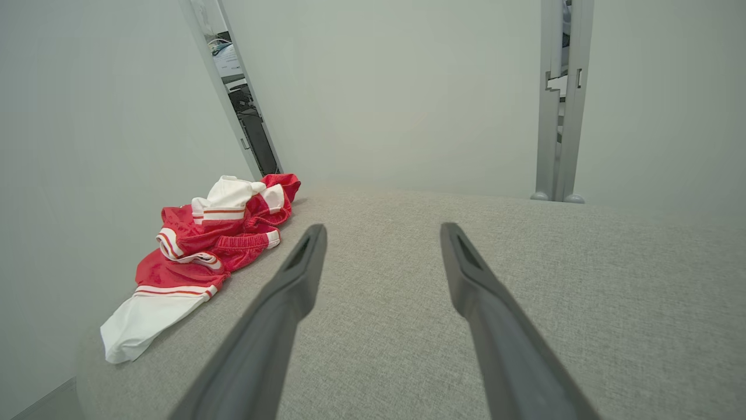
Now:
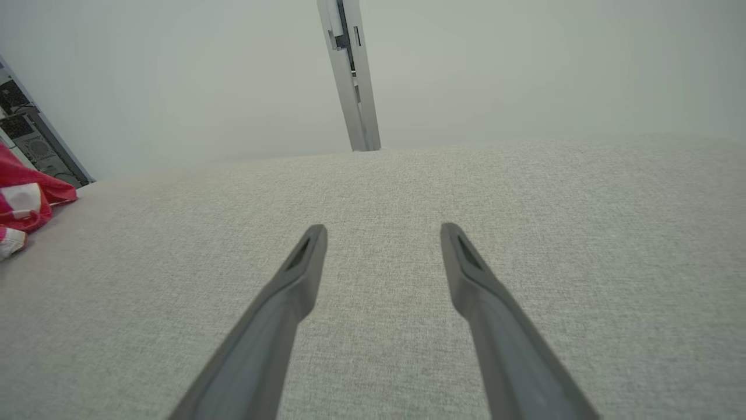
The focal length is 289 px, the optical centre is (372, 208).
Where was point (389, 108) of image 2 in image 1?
[598, 155]
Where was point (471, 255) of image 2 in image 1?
on the gripper
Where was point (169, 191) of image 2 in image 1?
[394, 215]
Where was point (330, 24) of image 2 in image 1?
[550, 65]
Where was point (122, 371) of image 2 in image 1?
[431, 403]
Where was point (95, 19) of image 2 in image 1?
[324, 54]
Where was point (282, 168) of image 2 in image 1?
[506, 212]
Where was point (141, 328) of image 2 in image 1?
[434, 360]
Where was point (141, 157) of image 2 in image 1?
[326, 168]
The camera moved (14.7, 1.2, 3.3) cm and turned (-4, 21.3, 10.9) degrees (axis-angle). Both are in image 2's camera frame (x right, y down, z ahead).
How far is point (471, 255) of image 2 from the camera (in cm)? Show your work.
Match in image 1: it moves with the camera, so can't triangulate
Depth by eye ~ 9.0 cm
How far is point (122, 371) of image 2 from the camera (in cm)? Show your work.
Match in image 1: (431, 403)
Lens distortion: too large to triangulate
Depth by eye ~ 17.5 cm
